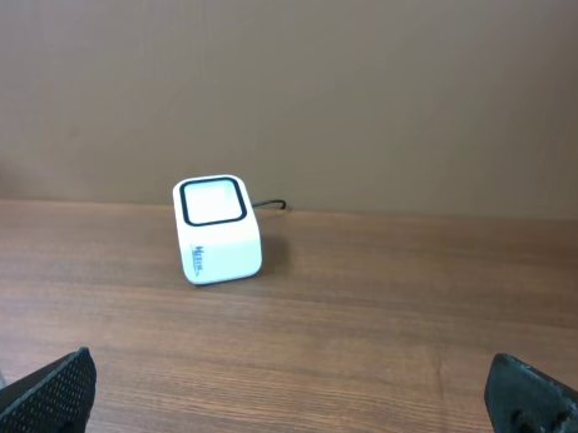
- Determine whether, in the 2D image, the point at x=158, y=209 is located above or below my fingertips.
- The point at x=158, y=209 appears above the fingertips in the 2D image.
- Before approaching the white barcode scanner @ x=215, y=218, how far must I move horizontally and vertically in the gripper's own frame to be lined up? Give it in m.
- Move 0.088m left and 0.115m down.
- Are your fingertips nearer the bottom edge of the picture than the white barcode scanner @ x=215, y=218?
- Yes.
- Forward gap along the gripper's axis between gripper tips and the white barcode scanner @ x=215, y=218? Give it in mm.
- Estimated 353mm.
